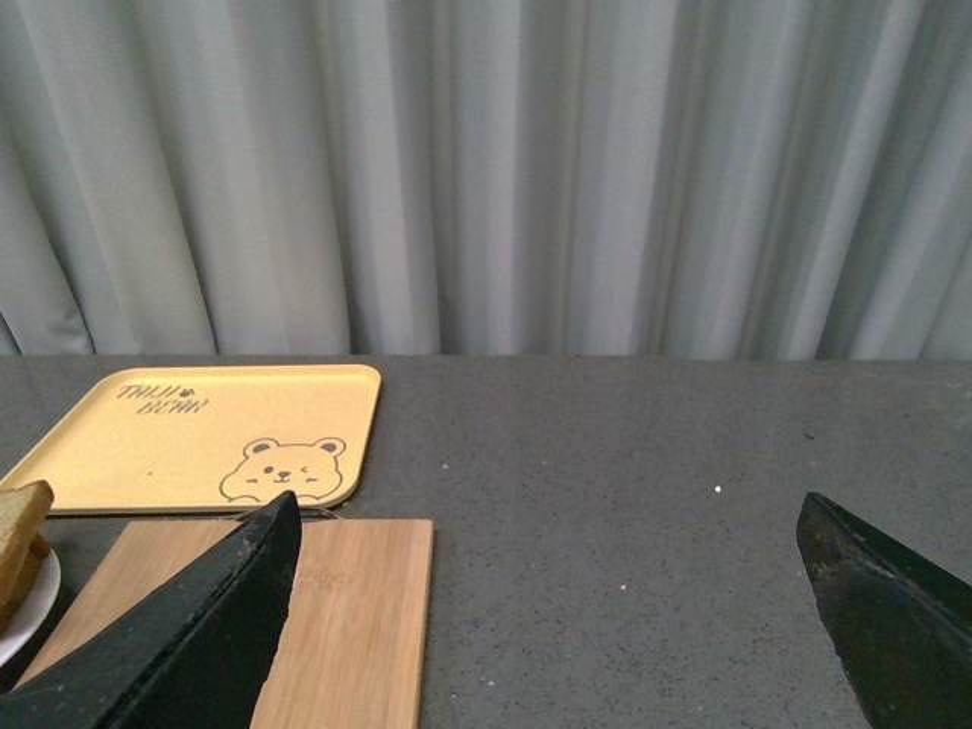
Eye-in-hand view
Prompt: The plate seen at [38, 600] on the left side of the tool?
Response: Yes

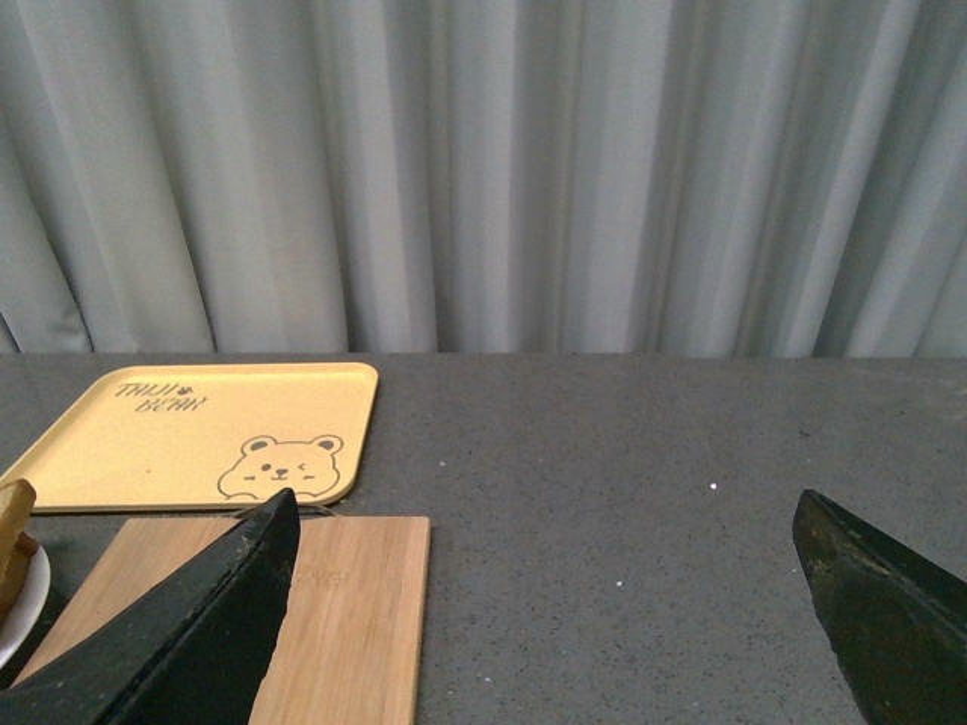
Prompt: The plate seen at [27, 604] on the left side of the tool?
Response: Yes

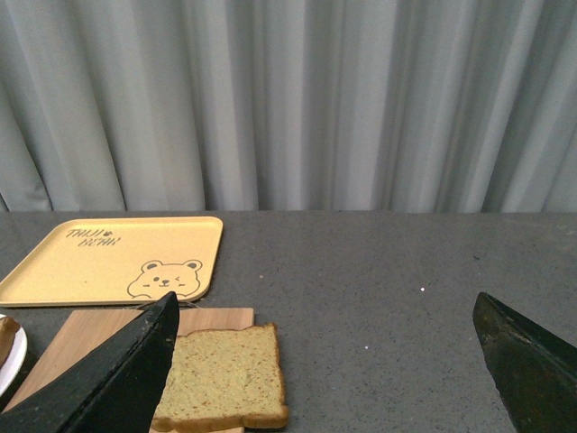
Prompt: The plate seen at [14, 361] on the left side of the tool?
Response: Yes

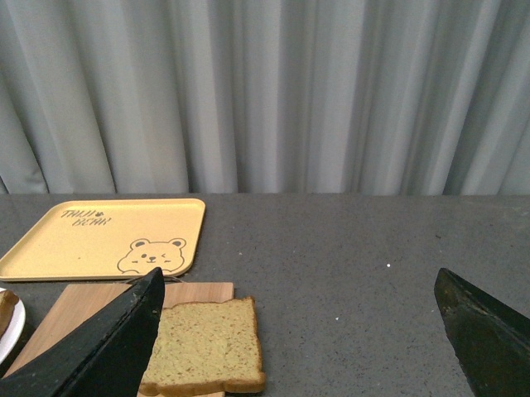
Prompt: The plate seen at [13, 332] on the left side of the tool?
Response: Yes

